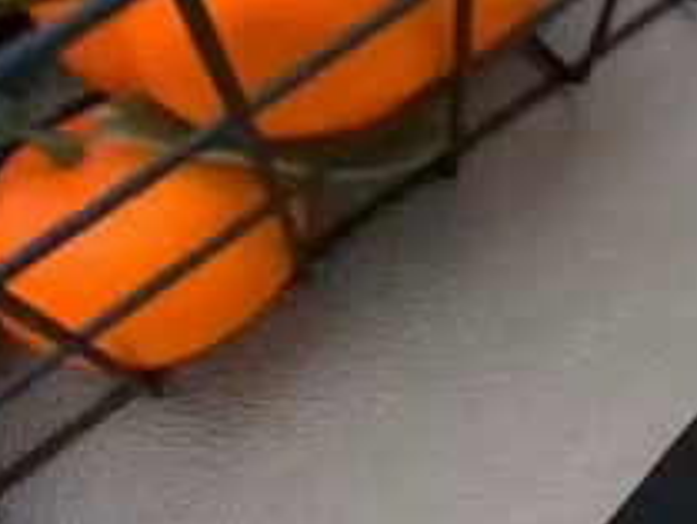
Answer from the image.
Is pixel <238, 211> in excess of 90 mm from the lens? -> Yep
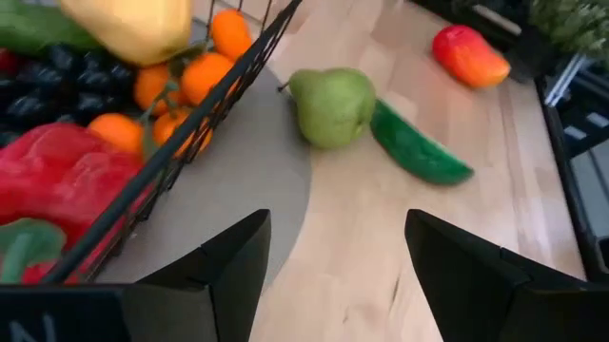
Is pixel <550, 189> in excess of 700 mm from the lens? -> Nope
